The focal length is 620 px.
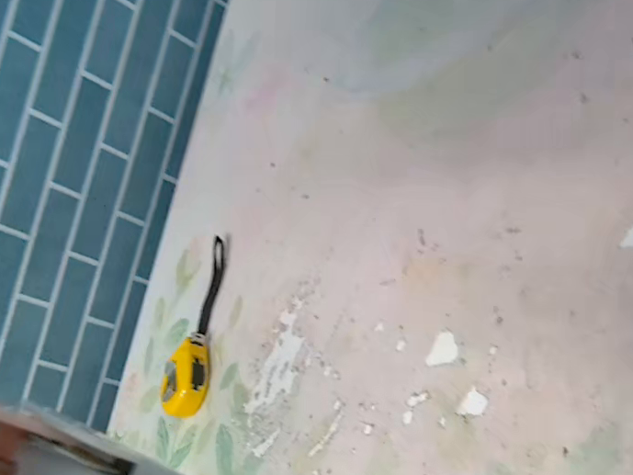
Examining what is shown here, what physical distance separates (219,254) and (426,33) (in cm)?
25.1

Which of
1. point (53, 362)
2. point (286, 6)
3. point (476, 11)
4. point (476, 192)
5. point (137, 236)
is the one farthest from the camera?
point (137, 236)

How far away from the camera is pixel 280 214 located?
51.0 cm

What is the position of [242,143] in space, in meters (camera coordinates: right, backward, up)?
(-0.072, -0.619, 0.078)

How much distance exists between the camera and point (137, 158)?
0.777 m

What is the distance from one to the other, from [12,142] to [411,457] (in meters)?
0.584

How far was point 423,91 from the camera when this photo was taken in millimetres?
412

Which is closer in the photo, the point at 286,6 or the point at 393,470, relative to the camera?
the point at 393,470

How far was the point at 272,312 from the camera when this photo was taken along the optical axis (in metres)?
0.468

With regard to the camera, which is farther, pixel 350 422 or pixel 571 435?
pixel 350 422

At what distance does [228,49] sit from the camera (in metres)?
0.742

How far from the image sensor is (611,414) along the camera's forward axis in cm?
23.9

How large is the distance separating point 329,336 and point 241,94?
339 mm

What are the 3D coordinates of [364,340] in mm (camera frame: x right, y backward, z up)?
(28, -370, -60)

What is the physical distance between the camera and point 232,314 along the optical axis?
52.0 cm

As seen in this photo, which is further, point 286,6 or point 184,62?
point 184,62

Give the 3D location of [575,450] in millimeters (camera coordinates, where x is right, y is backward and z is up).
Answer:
(103, -244, -80)

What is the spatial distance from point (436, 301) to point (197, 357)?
255 millimetres

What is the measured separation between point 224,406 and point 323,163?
0.191 m

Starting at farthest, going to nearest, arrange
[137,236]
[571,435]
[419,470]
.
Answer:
1. [137,236]
2. [419,470]
3. [571,435]

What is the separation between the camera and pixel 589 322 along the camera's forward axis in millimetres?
261

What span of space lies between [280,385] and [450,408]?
15.6 cm

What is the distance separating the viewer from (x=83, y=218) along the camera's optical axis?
0.737 metres
